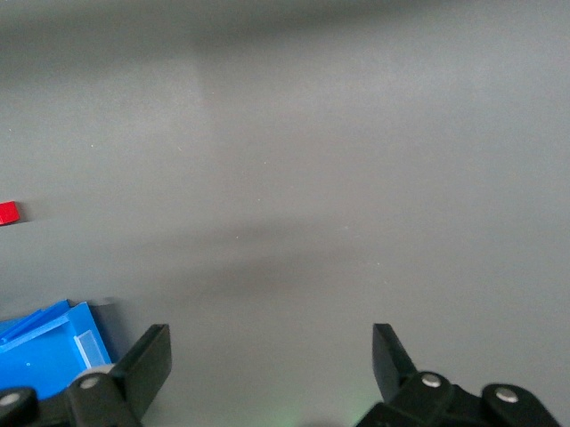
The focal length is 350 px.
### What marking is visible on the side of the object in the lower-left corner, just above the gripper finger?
A pale rectangular patch

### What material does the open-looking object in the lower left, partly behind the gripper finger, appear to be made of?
Plastic

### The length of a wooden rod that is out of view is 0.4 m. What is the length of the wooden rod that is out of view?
The wooden rod is 0.4 m long.

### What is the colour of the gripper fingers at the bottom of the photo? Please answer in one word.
Black

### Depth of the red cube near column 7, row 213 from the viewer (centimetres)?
61.6

